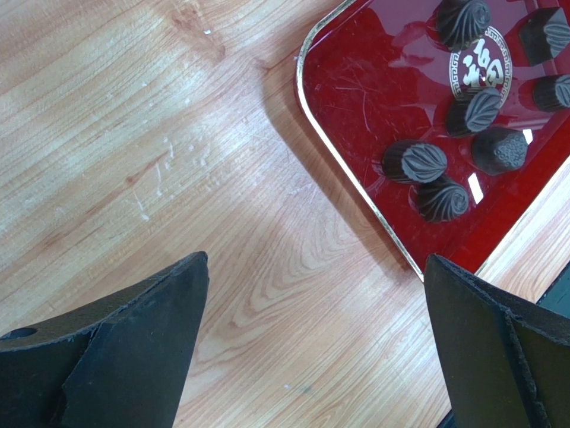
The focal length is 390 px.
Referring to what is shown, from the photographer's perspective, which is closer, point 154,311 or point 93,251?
point 154,311

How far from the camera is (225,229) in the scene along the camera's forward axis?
182 millimetres

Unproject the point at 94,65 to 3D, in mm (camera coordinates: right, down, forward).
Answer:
(-72, -56, 153)

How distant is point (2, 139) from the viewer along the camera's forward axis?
0.478ft

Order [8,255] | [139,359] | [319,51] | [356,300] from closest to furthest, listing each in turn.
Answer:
[139,359], [8,255], [319,51], [356,300]

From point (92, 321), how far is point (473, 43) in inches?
9.42

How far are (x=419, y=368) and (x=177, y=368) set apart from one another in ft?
0.59

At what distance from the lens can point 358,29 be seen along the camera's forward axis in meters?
0.19

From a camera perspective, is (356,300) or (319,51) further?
(356,300)

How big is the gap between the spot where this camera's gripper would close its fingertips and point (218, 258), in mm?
54

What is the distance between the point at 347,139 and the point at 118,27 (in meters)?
0.11

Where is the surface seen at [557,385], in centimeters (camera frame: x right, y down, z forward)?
(4.7, 3.0, 6.3)

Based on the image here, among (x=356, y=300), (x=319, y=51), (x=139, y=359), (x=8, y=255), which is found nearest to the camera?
(x=139, y=359)

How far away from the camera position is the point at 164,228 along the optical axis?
171mm

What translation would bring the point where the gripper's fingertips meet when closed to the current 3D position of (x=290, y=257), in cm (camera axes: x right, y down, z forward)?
(-0.9, 0.1, 4.8)

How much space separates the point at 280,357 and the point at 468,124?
0.540 feet

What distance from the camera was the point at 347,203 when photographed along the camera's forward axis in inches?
8.09

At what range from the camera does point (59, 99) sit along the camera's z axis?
151 mm

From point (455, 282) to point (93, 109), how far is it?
14.5 cm

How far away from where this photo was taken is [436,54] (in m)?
0.21

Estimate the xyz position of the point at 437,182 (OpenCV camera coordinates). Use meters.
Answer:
(0.087, -0.018, 0.213)

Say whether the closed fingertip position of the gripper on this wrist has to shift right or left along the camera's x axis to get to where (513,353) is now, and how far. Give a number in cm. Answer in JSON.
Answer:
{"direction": "right", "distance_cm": 3.7}

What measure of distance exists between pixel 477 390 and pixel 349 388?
0.460ft

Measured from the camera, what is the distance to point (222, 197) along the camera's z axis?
17.9 cm

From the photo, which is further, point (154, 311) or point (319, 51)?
point (319, 51)

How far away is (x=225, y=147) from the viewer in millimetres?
176

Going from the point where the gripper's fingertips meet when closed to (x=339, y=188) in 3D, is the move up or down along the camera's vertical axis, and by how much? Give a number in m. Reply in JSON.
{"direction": "up", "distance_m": 0.034}
